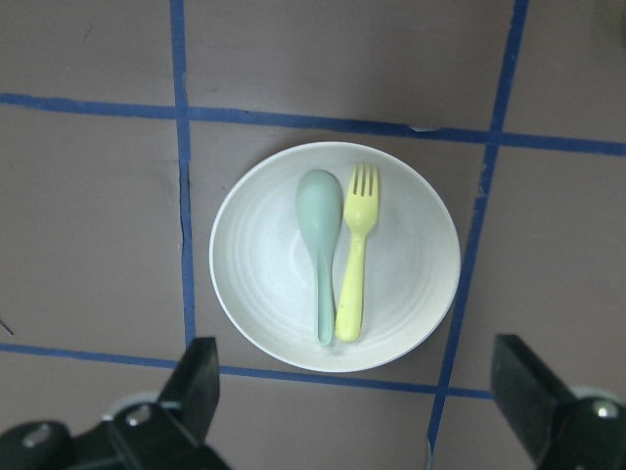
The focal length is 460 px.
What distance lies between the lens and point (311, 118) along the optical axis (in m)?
0.345

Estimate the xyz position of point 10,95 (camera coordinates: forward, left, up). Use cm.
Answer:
(34.9, 23.9, 10.6)

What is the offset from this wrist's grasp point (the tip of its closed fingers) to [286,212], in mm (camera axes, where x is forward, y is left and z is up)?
(210, 40, 55)

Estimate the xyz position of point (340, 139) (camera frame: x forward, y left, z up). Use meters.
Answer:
(0.351, -0.015, 0.072)

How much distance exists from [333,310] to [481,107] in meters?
0.199

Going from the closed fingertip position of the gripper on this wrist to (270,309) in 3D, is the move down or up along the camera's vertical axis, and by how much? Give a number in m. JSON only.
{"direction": "down", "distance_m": 0.027}

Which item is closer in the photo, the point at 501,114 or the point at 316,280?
the point at 501,114

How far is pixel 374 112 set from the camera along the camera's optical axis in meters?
0.341

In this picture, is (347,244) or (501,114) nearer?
(501,114)

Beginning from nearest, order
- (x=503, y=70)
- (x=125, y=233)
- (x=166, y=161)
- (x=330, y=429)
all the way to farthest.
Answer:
(x=503, y=70)
(x=166, y=161)
(x=125, y=233)
(x=330, y=429)

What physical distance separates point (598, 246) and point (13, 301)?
1.679 feet

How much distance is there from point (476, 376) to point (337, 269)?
168 millimetres

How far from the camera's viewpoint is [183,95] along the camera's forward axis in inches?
13.50

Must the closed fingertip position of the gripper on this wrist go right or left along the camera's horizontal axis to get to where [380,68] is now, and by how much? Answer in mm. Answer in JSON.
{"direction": "right", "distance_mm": 32}

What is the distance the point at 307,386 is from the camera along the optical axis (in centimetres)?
43.6

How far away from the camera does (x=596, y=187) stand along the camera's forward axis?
0.353m

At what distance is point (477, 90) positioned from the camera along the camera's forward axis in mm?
331

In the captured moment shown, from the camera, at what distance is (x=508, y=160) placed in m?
0.349

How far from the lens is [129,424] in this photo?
0.095m

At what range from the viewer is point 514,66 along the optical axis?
324mm

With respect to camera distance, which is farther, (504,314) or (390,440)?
(390,440)

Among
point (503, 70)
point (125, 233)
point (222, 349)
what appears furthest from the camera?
point (222, 349)

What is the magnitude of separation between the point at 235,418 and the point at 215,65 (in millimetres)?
330

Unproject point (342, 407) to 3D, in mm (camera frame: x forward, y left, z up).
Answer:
(444, -21, -169)

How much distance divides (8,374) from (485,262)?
18.31 inches

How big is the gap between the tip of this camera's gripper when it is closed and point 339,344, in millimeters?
252

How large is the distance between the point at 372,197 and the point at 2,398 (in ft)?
1.397
